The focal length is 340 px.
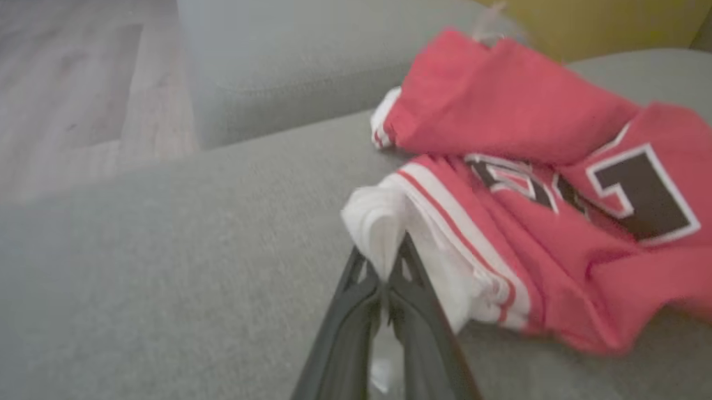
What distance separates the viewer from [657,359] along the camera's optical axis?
0.119 metres

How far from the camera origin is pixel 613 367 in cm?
11.9

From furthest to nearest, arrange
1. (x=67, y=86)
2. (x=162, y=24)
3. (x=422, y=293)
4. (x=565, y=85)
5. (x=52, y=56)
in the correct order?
(x=162, y=24) > (x=52, y=56) > (x=67, y=86) > (x=565, y=85) > (x=422, y=293)

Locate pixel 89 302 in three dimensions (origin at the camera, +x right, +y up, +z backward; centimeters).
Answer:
(-12.3, -4.8, -16.3)

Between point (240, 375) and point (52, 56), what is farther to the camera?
point (52, 56)

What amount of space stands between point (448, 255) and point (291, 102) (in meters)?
0.371

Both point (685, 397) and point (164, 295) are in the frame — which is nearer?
point (685, 397)

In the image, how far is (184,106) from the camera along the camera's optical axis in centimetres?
110.0

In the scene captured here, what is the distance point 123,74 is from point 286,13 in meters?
1.091

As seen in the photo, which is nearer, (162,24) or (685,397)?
(685,397)

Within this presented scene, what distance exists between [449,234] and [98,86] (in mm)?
1521

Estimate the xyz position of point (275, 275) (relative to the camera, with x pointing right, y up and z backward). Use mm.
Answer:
(-38, -36, -164)

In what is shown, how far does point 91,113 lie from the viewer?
1.106m

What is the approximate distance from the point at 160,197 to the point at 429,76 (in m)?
0.186

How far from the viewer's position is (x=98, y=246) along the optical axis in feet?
0.633

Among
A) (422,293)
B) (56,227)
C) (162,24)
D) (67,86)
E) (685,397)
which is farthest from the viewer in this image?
(162,24)

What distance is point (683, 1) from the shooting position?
0.509 metres

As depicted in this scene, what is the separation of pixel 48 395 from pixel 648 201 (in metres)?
0.256

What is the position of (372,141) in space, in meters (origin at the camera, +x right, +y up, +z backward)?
(0.013, 0.043, -0.252)

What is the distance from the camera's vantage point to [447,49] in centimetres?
22.3

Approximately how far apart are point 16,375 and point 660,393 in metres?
0.251

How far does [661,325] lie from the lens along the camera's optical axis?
0.422ft

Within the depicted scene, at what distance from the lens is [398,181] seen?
0.156m
